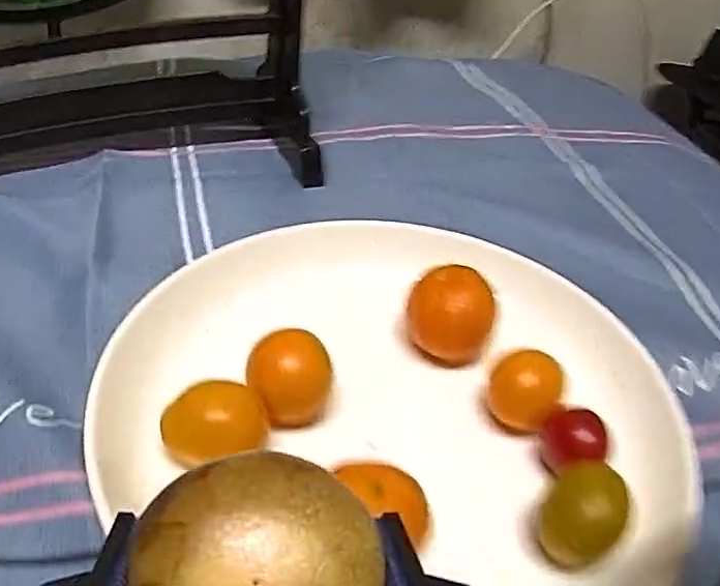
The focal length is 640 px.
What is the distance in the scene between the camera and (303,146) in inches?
17.73

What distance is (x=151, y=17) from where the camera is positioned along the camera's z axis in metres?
0.975

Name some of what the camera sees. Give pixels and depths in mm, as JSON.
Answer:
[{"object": "black stand", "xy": [67, 122], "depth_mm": 424}, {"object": "white plate", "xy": [357, 257], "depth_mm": 339}, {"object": "round golden-brown fruit", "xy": [256, 577], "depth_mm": 89}]

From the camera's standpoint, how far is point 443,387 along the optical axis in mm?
295

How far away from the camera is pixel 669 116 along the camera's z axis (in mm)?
1317

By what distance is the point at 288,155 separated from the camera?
477 millimetres

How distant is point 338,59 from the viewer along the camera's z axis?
2.104 ft

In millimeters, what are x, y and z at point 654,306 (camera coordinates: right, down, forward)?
(185, 4, 368)

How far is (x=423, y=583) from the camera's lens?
9.3cm

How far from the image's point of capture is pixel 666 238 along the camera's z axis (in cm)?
43.1

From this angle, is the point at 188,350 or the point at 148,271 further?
the point at 148,271

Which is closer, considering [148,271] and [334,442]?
[334,442]

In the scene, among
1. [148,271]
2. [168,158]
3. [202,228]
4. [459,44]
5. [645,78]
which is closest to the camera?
[148,271]

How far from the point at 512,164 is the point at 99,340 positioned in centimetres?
33.9

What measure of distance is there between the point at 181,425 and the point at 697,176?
516mm

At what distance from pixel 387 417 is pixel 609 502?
4.18 inches

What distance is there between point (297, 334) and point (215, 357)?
0.050 meters

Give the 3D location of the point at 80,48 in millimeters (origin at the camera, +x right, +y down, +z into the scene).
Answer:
(-189, -179, 395)
